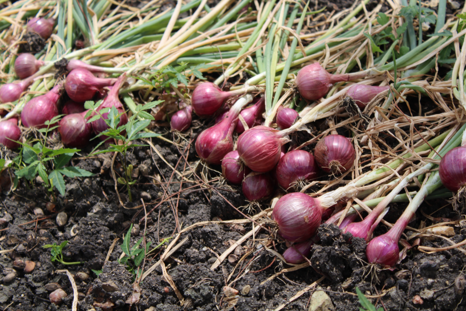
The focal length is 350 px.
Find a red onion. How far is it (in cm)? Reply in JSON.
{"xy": [319, 81], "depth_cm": 48.9}
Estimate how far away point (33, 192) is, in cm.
52.8
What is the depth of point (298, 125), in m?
0.469
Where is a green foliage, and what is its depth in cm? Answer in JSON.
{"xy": [58, 253], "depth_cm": 46.1}
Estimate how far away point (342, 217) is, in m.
0.419
